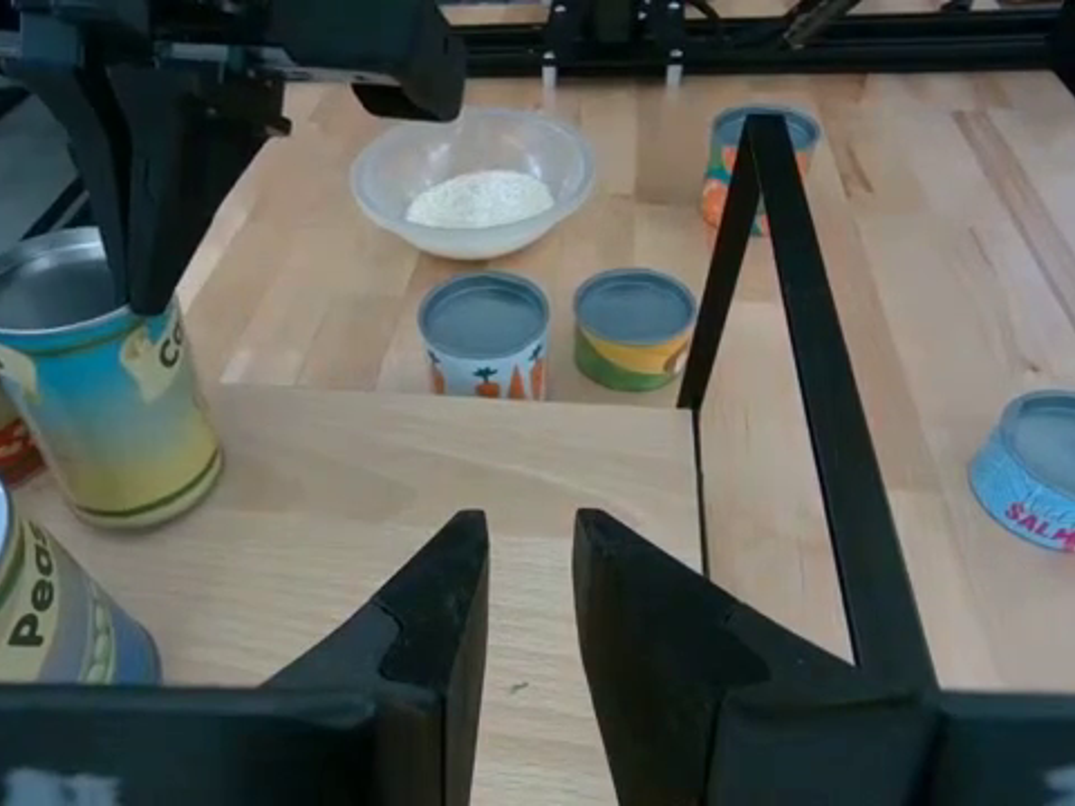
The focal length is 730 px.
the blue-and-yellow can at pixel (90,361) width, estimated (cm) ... 7
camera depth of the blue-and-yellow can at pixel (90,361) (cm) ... 24
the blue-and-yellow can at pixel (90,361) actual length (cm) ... 12
